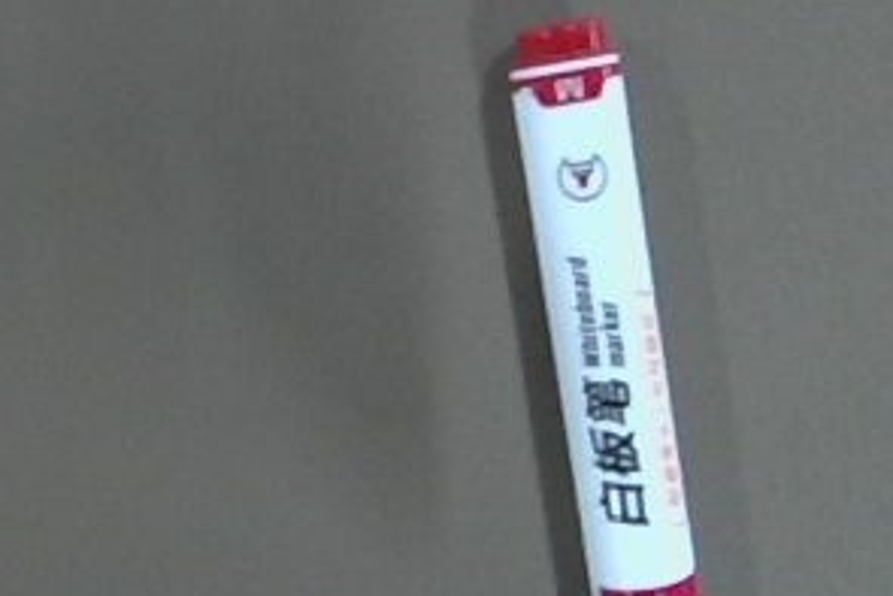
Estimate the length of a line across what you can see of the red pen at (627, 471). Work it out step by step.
Real size ≈ 1.5 cm
Edge pixels: (576, 480), (680, 463)
Size in the image = √((680 − 576)² + (480 − 463)²) = 105 px
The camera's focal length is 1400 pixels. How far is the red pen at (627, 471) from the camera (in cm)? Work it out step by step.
Depth = focal length × real size / size in the image = 1400 × 1.5 / 105 = 20.0 cm
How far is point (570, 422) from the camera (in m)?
0.206
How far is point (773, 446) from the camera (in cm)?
21.4
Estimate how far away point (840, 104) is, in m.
0.212
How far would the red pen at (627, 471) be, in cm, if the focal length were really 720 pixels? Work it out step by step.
Depth = focal length × real size / size in the image = 720 × 1.5 / 105 = 10.3 cm
